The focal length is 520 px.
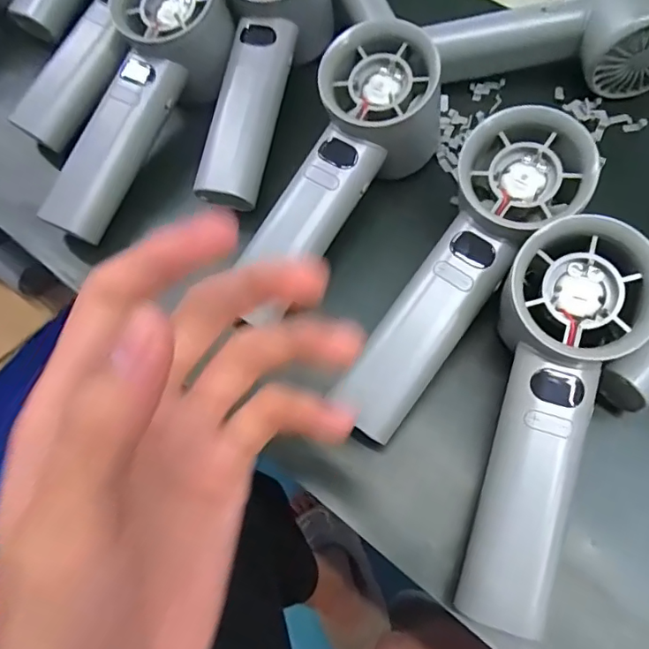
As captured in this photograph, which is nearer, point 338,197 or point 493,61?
point 338,197

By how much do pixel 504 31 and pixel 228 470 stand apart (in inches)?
10.32

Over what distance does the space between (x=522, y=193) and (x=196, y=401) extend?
0.531ft

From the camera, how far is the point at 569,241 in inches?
7.92

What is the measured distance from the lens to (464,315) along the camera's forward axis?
0.742ft

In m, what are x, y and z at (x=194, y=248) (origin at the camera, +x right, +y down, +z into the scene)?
(-0.036, -0.021, 0.149)

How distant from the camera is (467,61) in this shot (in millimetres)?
280

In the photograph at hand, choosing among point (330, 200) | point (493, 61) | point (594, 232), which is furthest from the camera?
point (493, 61)

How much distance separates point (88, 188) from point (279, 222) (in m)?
0.109

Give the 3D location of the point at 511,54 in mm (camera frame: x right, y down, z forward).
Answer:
(104, -150, 278)

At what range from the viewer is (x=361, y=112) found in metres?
0.248

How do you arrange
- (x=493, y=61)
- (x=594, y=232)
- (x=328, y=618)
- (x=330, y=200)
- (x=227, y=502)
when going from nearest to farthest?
1. (x=227, y=502)
2. (x=594, y=232)
3. (x=330, y=200)
4. (x=493, y=61)
5. (x=328, y=618)

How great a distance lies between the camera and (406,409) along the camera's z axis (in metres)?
0.225

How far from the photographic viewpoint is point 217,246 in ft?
0.488

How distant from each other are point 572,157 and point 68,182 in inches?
9.86

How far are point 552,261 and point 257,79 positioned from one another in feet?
0.618

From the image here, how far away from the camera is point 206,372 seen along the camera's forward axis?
7.04 inches

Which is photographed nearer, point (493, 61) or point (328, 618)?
point (493, 61)

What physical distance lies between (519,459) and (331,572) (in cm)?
67.6

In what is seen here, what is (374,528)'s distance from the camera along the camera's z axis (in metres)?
0.233

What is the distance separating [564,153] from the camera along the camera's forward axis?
0.217 meters

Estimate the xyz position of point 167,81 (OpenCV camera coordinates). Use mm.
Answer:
(-85, -132, 287)

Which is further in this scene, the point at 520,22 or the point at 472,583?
the point at 520,22
